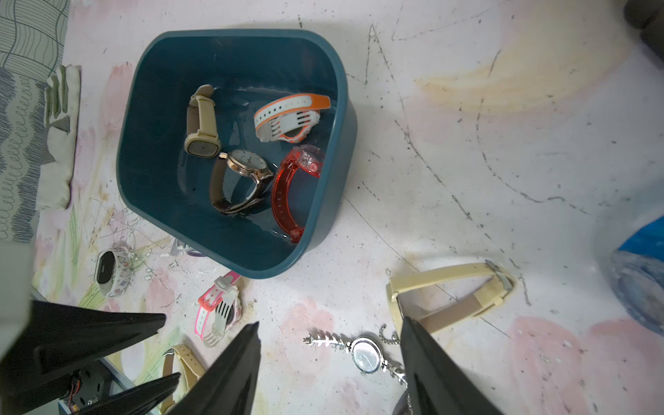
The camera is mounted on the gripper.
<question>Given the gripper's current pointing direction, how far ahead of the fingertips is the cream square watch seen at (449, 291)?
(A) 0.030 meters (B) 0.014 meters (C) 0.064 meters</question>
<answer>(C) 0.064 meters</answer>
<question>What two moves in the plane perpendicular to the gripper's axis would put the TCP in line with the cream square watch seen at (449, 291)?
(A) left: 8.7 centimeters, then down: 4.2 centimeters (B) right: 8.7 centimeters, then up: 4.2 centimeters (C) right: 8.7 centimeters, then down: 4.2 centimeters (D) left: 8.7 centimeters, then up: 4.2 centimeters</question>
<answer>(C) right: 8.7 centimeters, then down: 4.2 centimeters</answer>
